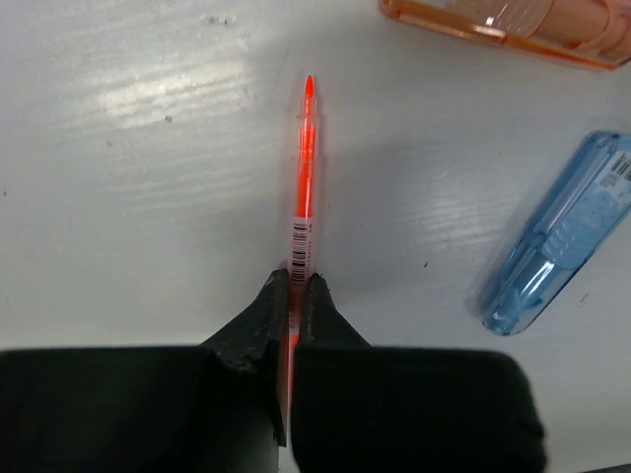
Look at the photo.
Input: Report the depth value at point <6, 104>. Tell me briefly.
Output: I'd estimate 0.12m.
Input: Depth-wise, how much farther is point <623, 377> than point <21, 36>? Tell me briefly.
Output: Roughly 0.07m.
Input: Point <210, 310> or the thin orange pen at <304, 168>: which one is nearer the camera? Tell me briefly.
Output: It looks like the thin orange pen at <304, 168> is nearer.
